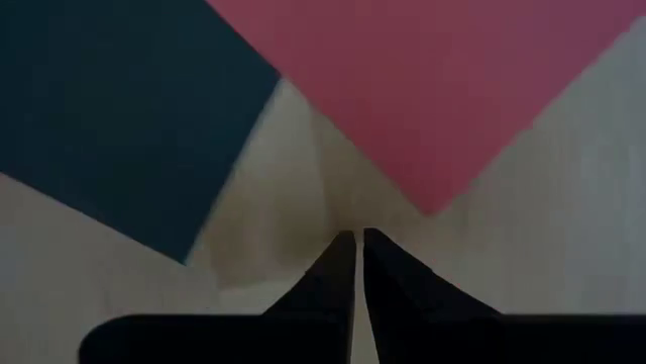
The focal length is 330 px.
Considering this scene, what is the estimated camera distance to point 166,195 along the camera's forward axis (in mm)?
110

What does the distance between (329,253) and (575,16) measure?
107 mm

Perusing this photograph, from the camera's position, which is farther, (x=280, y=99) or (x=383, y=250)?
(x=280, y=99)

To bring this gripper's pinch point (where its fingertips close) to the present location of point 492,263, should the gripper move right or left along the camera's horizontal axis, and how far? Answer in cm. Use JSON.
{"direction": "right", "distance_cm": 4.8}

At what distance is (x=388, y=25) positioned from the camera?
0.338ft

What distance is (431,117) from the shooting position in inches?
4.23

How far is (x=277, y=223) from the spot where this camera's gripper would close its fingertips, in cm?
2.7

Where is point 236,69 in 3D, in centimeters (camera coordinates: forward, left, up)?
(10.4, 2.8, 3.6)

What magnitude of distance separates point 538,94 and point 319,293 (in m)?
0.097

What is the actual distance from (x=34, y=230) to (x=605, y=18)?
0.653 feet

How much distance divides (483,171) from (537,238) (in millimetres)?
31

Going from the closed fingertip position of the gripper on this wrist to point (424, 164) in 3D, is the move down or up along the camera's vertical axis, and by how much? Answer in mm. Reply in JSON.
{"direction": "up", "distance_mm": 25}

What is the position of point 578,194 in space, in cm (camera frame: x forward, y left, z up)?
(11.0, -8.7, -0.4)

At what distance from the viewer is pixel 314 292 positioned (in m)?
0.062

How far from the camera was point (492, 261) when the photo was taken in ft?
0.372

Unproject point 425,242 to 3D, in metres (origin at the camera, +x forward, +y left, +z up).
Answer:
(0.113, -0.035, -0.020)

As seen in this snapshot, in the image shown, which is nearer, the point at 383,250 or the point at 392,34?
the point at 383,250

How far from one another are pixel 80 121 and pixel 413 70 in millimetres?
109

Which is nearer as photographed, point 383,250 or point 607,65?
point 383,250

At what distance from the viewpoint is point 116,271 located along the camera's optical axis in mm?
113

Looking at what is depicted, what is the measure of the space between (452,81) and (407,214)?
46mm

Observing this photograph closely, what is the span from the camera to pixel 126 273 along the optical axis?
0.113 m

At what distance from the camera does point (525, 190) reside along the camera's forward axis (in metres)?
0.110

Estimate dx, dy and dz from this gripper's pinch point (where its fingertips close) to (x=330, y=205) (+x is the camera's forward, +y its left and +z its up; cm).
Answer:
(0.3, 0.8, 1.1)

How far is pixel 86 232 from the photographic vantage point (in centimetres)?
11.1
